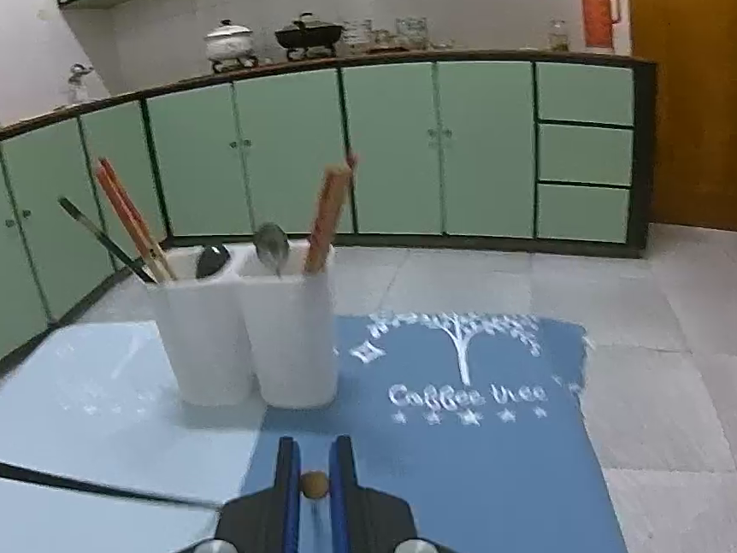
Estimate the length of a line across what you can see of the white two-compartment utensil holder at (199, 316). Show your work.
Actual span ≈ 7.3 cm
Edge pixels: (157, 326), (245, 325)
Span in the image = √((245 - 157)² + (326 - 325)²) = 88 px
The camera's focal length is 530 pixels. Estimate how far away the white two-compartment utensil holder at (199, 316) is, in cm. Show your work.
Distance from the camera = focal length × actual span / span in the image = 530 × 7.3 / 88 = 44.0 cm
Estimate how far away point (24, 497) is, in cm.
36.3
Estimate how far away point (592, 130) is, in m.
1.603
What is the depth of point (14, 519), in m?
0.341
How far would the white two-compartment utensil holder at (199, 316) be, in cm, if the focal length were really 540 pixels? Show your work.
Distance from the camera = focal length × actual span / span in the image = 540 × 7.3 / 88 = 44.8 cm
